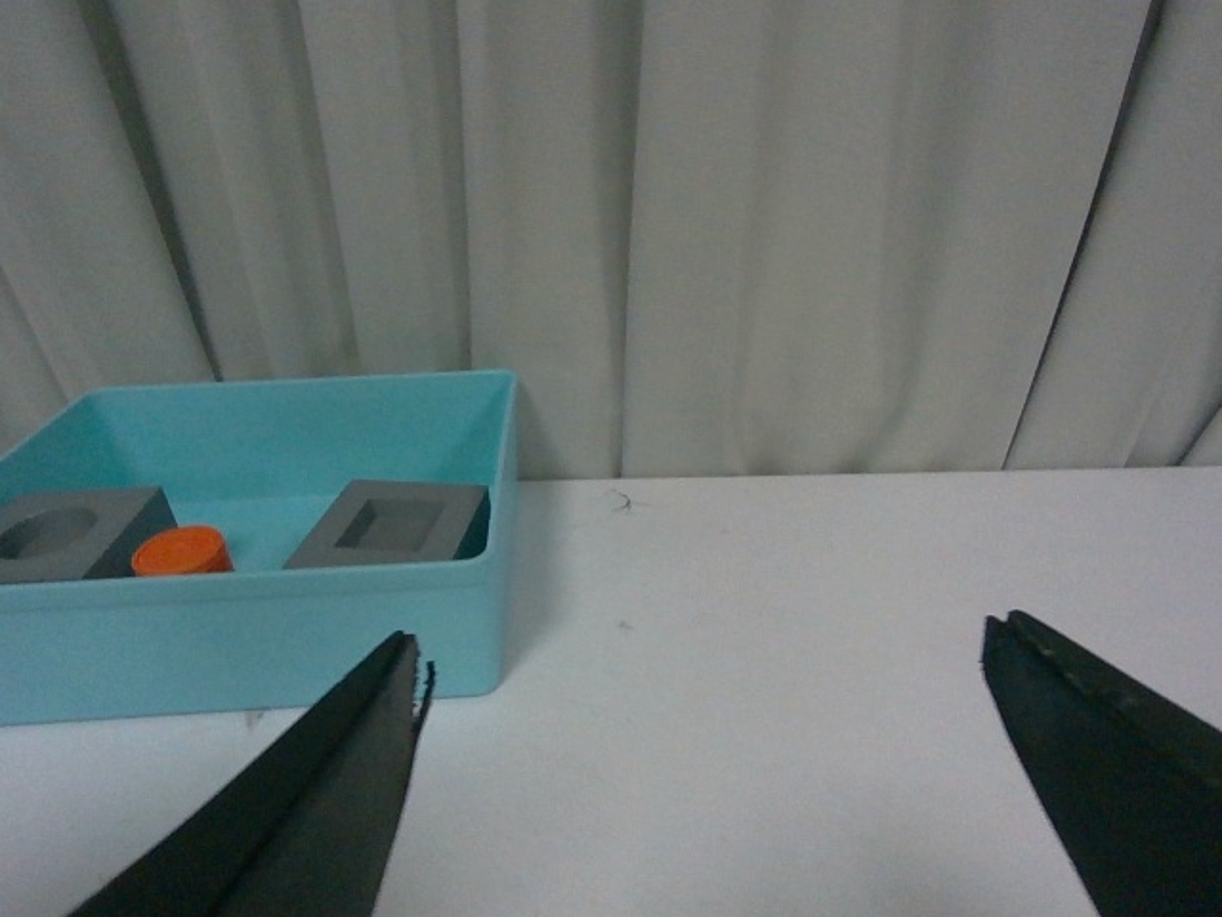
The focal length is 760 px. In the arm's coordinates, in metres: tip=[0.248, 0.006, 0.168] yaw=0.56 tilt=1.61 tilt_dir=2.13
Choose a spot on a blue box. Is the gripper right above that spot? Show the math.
Blue box: at (251, 633)
Spot straight below the gripper: below the image
Offset right in the image ≈ -0.198 m
Offset up in the image ≈ 0.228 m
Image right, in the arm's axes = (cos(yaw), sin(yaw)) = (cos(0.56), sin(0.56)) = (0.847, 0.531)
Image up, in the arm's axes = (-sin(yaw), cos(yaw)) = (-0.531, 0.847)
Move = offset right × image right + offset up × image up = -0.198 × (0.847, 0.531) + 0.228 × (-0.531, 0.847) = (-0.289, 0.088) m
Target = tip + move = (0.248, 0.006) + (-0.289, 0.088) = (-0.041, 0.094) m
Distance to move = √((-0.289)² + 0.088²) = 0.302 m
Lined up (within 0.02 m)? 0.302 ≥ 0.02, so no
